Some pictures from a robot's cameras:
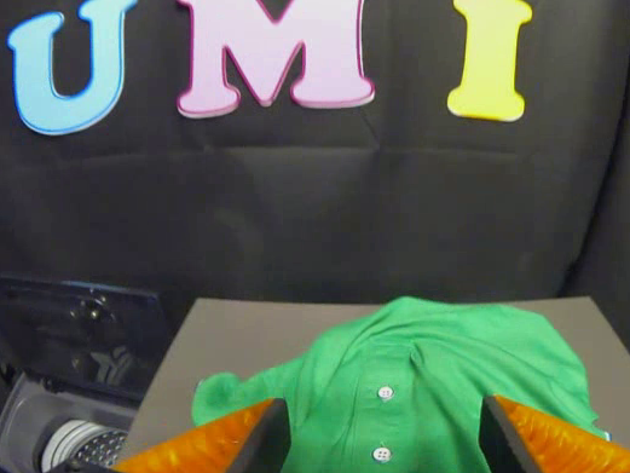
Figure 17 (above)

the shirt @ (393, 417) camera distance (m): 0.192
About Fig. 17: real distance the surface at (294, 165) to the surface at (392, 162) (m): 0.185
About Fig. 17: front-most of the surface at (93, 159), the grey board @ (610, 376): grey board @ (610, 376)
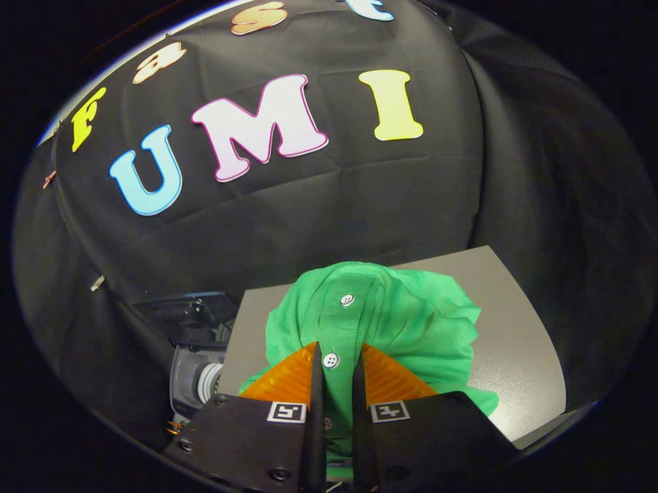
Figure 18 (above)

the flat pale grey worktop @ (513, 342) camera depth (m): 0.153
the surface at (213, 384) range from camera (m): 0.497
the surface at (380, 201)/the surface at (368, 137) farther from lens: surface at (380, 201)
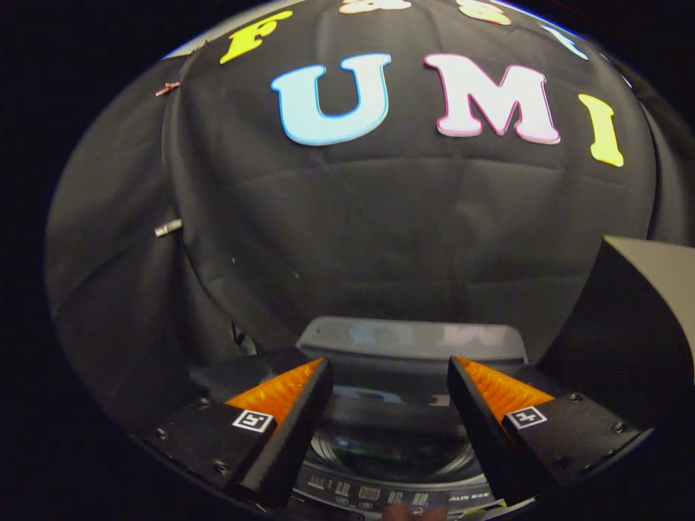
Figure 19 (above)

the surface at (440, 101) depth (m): 0.414
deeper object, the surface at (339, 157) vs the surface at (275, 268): surface at (275, 268)
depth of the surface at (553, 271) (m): 0.525
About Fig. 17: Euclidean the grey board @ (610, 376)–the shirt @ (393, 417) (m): 0.180
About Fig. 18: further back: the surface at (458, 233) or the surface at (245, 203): surface at (458, 233)
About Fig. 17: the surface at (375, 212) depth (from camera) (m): 0.774
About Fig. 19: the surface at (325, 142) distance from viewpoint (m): 0.525
